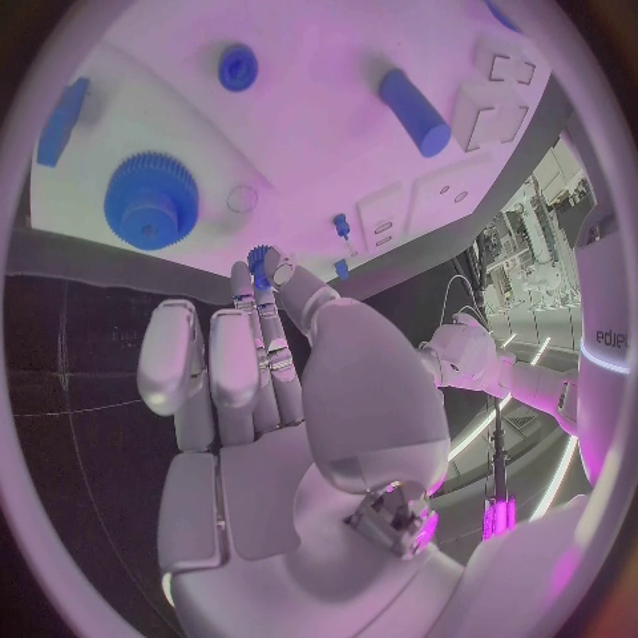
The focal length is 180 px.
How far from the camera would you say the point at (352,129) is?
79 mm

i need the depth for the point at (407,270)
503 mm

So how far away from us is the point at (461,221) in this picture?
261 mm

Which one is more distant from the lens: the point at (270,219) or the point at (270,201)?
The point at (270,219)

